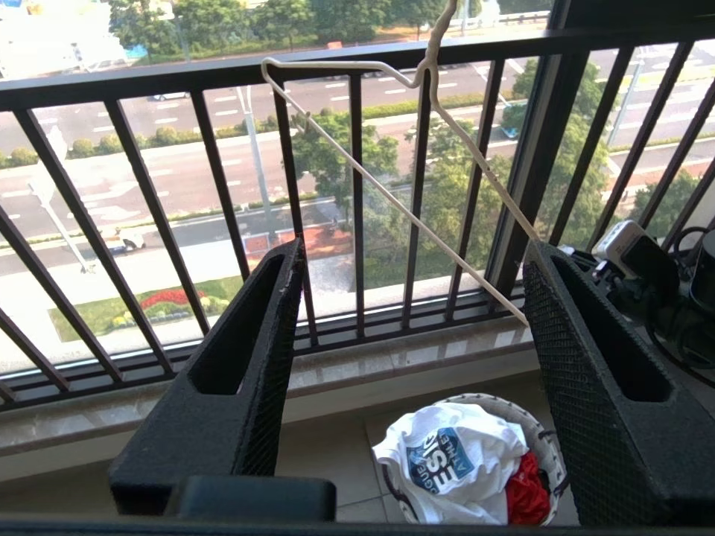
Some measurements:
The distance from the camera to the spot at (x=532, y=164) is 0.99 metres.
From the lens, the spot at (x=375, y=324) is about 1.45 metres away.
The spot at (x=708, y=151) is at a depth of 1.11 metres.
